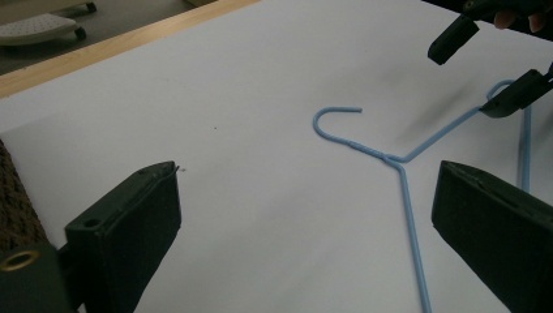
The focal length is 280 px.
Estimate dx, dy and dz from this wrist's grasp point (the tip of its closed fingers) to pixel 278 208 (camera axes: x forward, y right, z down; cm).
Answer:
(12.2, -0.8, 3.5)

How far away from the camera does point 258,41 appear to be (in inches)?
15.87

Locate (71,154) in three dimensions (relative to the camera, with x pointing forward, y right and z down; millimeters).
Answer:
(273, -200, -2)

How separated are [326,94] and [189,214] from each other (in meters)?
0.201

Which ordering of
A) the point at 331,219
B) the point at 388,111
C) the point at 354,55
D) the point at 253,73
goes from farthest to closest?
the point at 354,55 > the point at 253,73 > the point at 388,111 > the point at 331,219

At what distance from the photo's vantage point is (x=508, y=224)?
6.6cm

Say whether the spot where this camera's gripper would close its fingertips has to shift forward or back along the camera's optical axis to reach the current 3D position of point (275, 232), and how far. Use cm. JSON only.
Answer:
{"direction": "forward", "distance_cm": 10.9}

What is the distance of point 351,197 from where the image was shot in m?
0.242

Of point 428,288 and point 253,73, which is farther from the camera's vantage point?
point 253,73

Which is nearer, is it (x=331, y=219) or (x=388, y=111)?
(x=331, y=219)

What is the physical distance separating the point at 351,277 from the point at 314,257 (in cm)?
2.9

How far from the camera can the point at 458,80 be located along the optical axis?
0.345 m

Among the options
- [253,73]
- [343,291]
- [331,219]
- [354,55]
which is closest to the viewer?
[343,291]

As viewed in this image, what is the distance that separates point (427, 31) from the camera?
419 mm

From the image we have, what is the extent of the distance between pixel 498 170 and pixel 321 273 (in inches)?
7.71

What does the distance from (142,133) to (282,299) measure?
21.0 centimetres

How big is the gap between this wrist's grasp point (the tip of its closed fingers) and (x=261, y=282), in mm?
119

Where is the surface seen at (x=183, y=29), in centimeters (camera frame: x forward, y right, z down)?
(45.5, -15.1, -20.6)

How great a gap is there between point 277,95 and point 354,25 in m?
0.207

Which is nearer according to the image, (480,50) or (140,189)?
(140,189)

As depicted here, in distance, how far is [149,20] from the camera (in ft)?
5.485

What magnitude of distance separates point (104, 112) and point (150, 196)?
28.6cm

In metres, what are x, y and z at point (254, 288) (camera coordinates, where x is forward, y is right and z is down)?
(0.196, -0.015, 0.092)

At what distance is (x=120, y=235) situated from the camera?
0.064m

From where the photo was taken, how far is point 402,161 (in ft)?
0.873

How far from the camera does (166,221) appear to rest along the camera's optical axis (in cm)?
8.3

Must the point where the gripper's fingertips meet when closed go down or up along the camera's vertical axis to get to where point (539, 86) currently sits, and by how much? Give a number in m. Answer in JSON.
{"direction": "up", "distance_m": 0.056}
